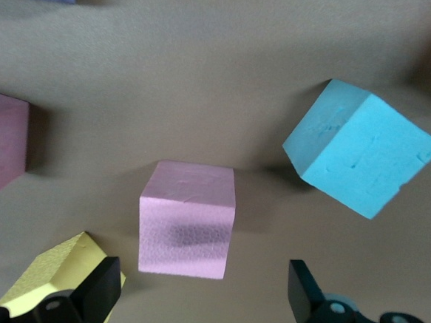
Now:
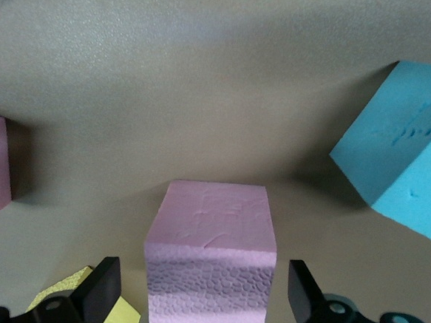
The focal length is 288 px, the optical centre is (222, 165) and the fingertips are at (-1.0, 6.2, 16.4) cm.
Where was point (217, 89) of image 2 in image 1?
[199, 91]
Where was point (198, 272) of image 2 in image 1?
[178, 221]
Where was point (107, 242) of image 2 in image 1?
[103, 210]
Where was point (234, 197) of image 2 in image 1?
[208, 174]
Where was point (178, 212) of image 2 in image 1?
[165, 180]
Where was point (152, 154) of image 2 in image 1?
[146, 138]
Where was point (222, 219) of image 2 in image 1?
[198, 187]
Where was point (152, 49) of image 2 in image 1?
[152, 57]
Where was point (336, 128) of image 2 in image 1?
[287, 125]
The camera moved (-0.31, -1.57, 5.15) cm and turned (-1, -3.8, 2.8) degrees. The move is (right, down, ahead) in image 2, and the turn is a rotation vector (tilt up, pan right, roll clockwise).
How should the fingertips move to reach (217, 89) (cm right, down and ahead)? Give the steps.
Same point in image 1: (199, 91)
Lens distortion: small
Without the rotation = (199, 91) rotated by (1, 3.8, -2.8) degrees = (214, 87)
Parallax in x = 214 - 217 = -3 px, too small to triangulate
Depth ≈ 15.9 cm
Right of the camera = (x - centre x) · depth / focal length = (217 - 222) · 15.9 / 288 = -0.3 cm
Down from the camera = (y - centre y) · depth / focal length = (89 - 165) · 15.9 / 288 = -4.2 cm
From the fingertips = (right, down, depth) - fingertips = (-0.3, -4.2, 15.9) - (-1.0, 6.2, 16.4) = (0.7, -10.4, -0.5) cm
Would closing now pinch that exact spot? no
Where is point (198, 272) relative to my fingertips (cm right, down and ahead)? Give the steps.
Same point in image 1: (178, 221)
Lens distortion: small
Without the rotation = (178, 221) rotated by (1, 3.8, -2.8) degrees = (200, 217)
Parallax in y = 217 - 272 = -55 px
Pixels from centre = 217 - 165 = 52 px
Depth = (focal length · move down - pixels from centre · move ahead) / parallax = (288 · (-1.57) - 52 · 5.15) / (-55) = (-452.16 - 267.8) / (-55) = -719.96 / (-55) = 13.1 cm
Right of the camera = (x - centre x) · depth / focal length = (198 - 222) · 13.1 / 288 = -1.1 cm
Down from the camera = (y - centre y) · depth / focal length = (272 - 165) · 13.1 / 288 = 4.9 cm
From the fingertips = (right, down, depth) - fingertips = (-1.1, 4.9, 13.1) - (-1.0, 6.2, 16.4) = (-0.1, -1.3, -3.3) cm
Would closing now pinch that exact spot? maybe
